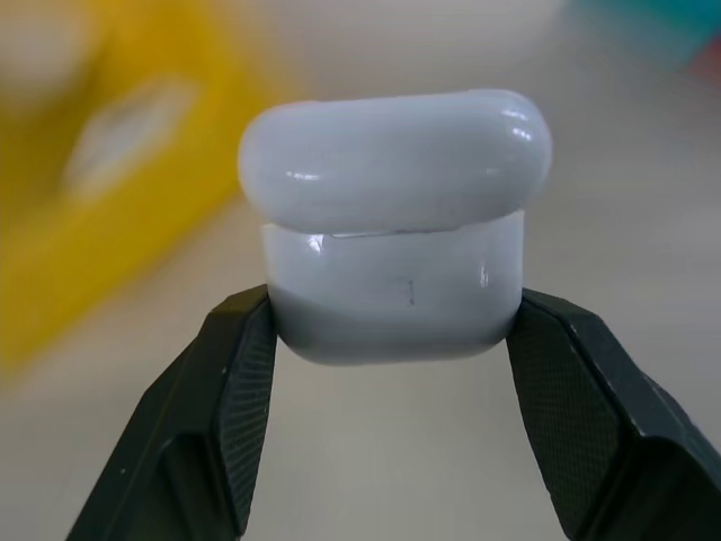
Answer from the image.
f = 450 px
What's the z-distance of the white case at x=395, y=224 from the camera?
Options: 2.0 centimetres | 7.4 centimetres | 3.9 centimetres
7.4 centimetres
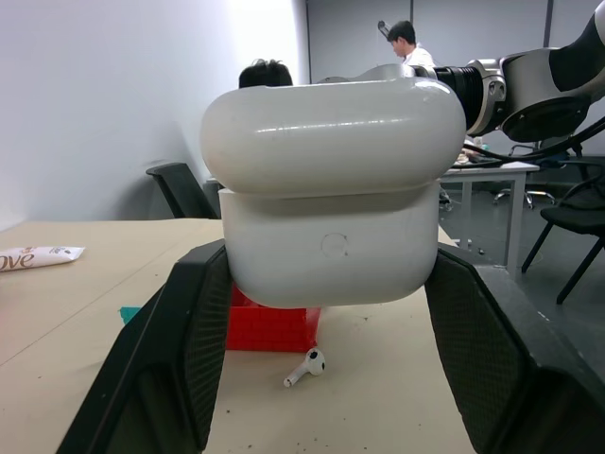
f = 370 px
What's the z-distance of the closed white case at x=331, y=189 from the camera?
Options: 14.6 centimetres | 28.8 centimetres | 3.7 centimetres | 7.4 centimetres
7.4 centimetres
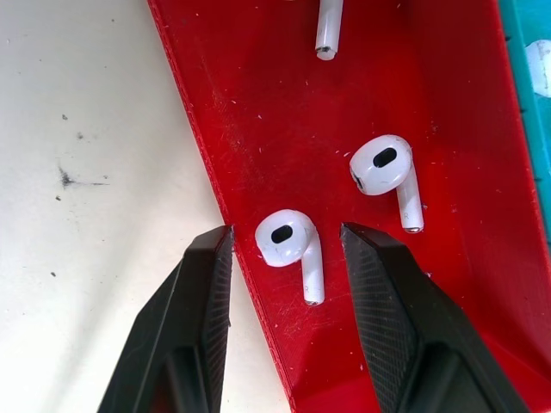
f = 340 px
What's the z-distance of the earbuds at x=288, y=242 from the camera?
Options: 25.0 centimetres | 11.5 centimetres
11.5 centimetres
